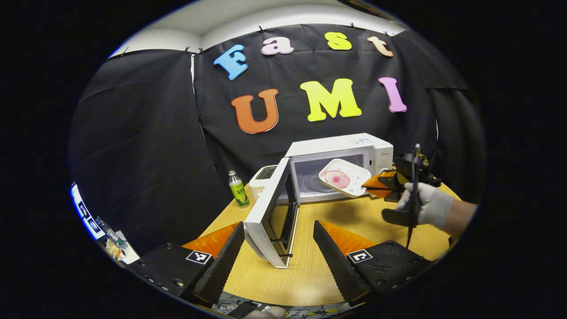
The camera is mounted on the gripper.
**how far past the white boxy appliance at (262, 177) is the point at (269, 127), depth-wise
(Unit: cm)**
The gap is 26.3 centimetres.

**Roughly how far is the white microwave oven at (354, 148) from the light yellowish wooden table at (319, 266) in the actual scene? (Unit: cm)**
Roughly 42.5 centimetres in a straight line.

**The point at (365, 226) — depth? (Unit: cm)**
The camera is 35.1 centimetres from the point at (365, 226).

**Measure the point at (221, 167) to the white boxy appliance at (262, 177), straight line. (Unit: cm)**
Estimated: 48.5 centimetres.

